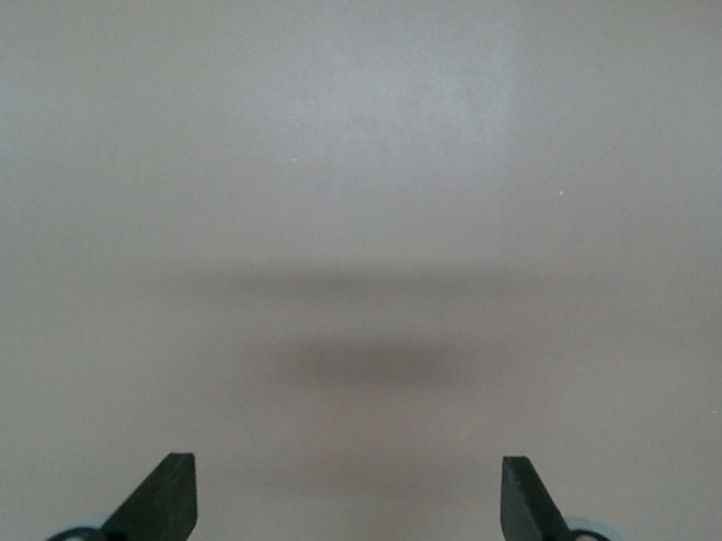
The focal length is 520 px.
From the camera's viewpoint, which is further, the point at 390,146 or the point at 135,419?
the point at 135,419

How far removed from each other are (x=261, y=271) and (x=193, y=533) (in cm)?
32.3

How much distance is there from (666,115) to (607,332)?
232 millimetres

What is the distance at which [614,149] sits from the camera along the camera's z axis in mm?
518

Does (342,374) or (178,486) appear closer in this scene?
(178,486)

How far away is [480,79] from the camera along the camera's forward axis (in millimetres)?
512

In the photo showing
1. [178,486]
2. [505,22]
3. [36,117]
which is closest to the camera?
[178,486]

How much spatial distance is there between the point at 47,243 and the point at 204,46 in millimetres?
264

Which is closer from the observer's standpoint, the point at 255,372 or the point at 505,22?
the point at 505,22

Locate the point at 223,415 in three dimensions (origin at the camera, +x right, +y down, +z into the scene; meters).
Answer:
(-0.153, 0.162, 0.584)

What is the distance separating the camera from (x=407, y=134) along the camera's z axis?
1.719 ft

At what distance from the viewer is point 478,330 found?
55.6 centimetres

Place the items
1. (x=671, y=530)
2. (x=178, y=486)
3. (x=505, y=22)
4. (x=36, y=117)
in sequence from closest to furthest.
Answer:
(x=178, y=486), (x=505, y=22), (x=36, y=117), (x=671, y=530)

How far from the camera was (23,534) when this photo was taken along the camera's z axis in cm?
61.7

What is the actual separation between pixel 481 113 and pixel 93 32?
1.288ft

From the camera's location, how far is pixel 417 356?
564mm

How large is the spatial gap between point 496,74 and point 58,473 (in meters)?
0.65

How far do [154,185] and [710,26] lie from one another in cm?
58.0

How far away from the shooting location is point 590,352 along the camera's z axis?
555 millimetres

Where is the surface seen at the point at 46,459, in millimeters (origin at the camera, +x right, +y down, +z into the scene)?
(-357, 216, 601)

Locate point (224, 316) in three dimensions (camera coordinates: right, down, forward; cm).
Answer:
(-14.6, 5.0, 56.4)

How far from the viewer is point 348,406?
577mm

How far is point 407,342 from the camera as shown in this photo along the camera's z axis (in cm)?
56.1
